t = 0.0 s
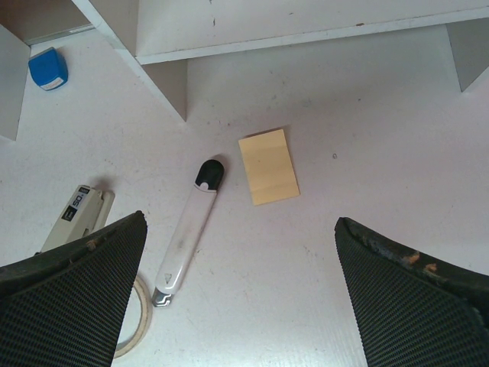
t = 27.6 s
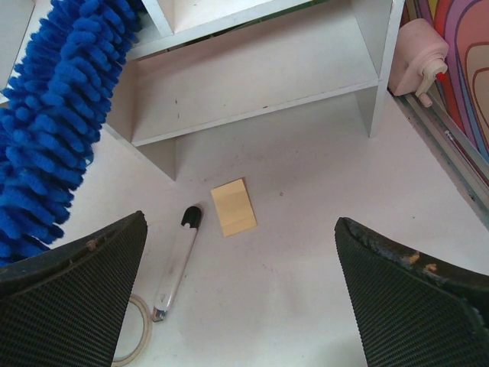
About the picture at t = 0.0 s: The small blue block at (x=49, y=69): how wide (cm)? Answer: Approximately 4.9cm.
